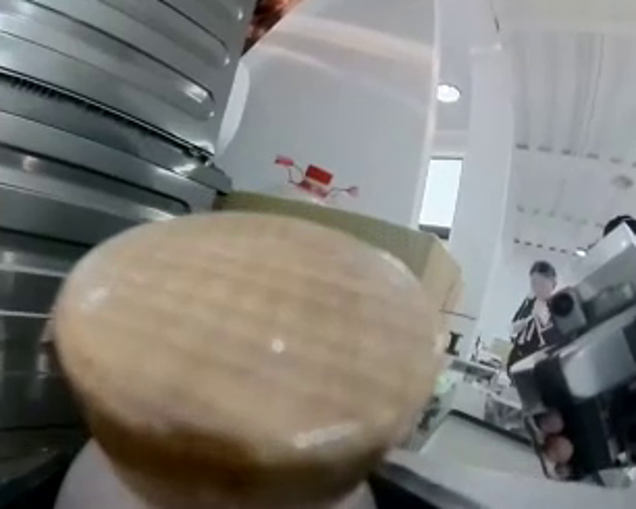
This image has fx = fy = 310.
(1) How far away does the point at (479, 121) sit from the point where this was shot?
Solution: ~192 centimeters
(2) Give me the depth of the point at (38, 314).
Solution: ~27 centimeters
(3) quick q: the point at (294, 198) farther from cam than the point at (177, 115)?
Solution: yes
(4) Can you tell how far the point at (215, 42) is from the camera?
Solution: ~44 centimeters
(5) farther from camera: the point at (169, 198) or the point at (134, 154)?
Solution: the point at (169, 198)
